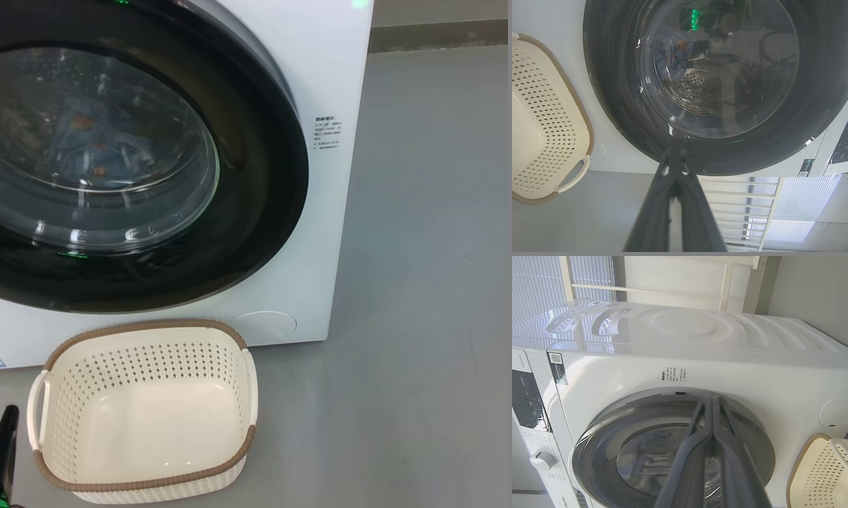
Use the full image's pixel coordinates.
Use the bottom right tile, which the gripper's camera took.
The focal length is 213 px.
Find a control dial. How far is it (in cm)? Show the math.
Position in the image: (542, 460)
Endpoints: (536, 451), (550, 468)
Span in the image = √((550 - 536)² + (468 - 451)²) = 22 px
Real span ≈ 5.2 cm
Distance = focal length · real span / span in the image = 213 · 5.2 / 22 = 50.3 cm
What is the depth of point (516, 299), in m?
1.17
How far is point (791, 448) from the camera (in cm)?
55.0
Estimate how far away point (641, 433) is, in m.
0.44
